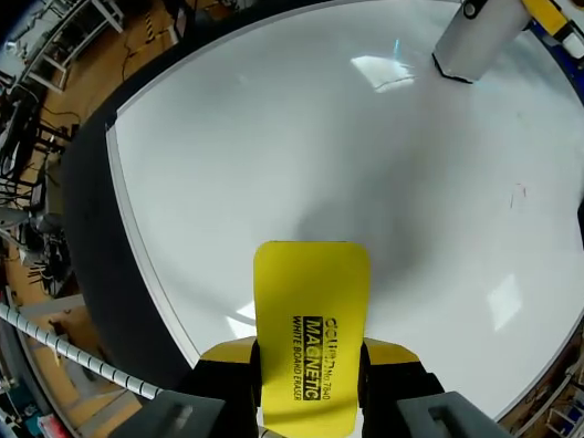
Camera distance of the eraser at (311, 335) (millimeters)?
The camera is 83 millimeters from the eraser at (311, 335).
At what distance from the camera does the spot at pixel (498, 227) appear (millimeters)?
Roughly 154 millimeters.
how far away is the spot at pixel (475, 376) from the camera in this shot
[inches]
It's 5.4 inches away.
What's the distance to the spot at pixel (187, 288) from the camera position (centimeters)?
Depth: 17.5 centimeters.
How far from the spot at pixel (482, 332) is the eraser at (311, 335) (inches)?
approx 7.5 inches
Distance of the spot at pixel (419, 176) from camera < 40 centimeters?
Yes.
